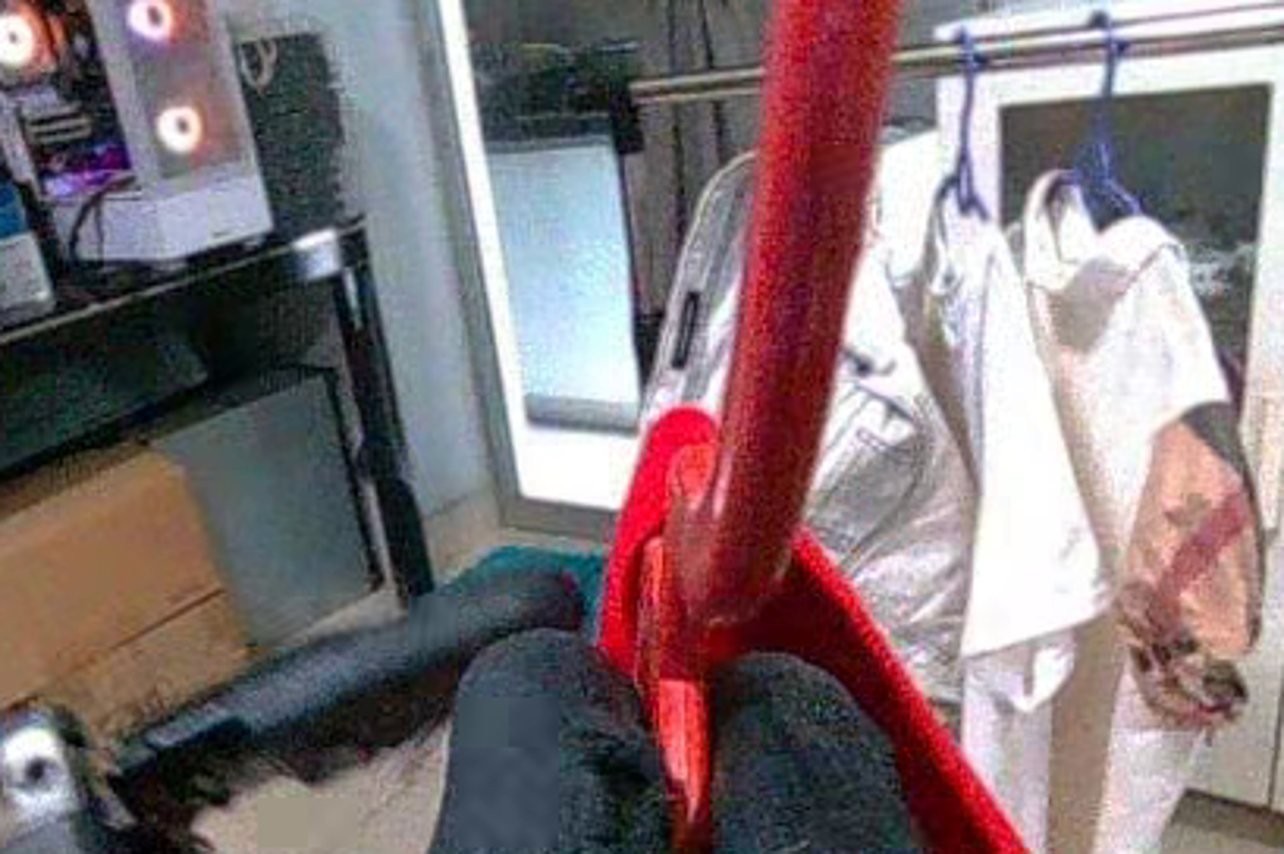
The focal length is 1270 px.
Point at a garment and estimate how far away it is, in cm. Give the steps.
Pixel: (1037, 563)
Edge pixels: (983, 217), (1048, 769)
Span in the image = √((1048 - 983)² + (769 - 217)²) = 556 px
Actual span ≈ 33.2 cm
Distance = focal length · actual span / span in the image = 1270 · 33.2 / 556 = 75.8 cm
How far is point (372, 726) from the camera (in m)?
0.206
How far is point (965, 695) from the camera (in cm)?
75.8
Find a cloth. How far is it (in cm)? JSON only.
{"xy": [814, 620], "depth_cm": 11.6}
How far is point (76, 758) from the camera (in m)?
0.195
